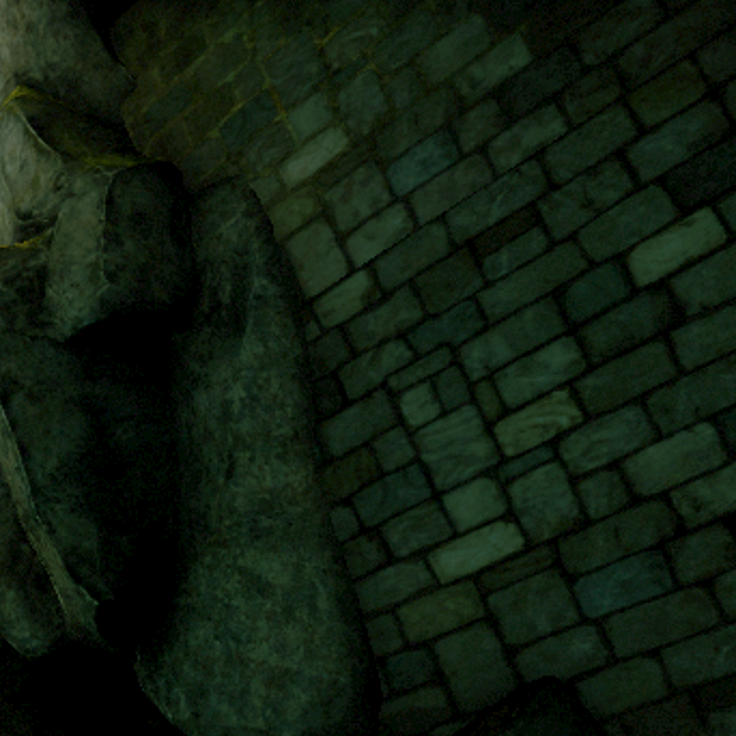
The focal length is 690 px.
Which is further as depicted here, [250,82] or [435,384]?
[250,82]

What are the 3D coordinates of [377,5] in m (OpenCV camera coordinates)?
(0.15, -3.99, 8.06)

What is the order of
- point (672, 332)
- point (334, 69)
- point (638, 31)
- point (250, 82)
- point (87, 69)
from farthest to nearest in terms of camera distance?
point (87, 69) > point (250, 82) > point (334, 69) > point (638, 31) > point (672, 332)

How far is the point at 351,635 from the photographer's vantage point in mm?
7360

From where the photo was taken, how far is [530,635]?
6562mm

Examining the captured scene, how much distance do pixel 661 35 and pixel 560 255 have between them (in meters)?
2.21

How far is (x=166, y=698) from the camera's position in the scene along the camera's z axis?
7792 mm

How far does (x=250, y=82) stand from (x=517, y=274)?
419 cm

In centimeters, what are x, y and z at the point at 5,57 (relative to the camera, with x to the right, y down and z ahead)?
(-497, -425, 1046)

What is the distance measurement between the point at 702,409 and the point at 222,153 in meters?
6.31

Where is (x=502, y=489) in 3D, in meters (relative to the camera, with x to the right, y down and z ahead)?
(1.38, 1.25, 6.85)

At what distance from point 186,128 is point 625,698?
828 cm

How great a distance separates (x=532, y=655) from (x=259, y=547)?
10.7 ft

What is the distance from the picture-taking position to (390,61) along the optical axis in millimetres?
7917

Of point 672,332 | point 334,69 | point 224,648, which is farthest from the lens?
point 334,69

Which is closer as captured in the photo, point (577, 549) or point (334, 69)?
point (577, 549)

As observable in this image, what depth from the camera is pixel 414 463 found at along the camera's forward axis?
7317mm

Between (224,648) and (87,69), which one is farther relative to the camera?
(87,69)

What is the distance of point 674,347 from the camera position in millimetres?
6238

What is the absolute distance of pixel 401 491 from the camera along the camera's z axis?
24.1 feet

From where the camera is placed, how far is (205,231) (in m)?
8.78

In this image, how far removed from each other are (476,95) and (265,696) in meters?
6.85

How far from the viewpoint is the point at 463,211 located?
7.34 meters
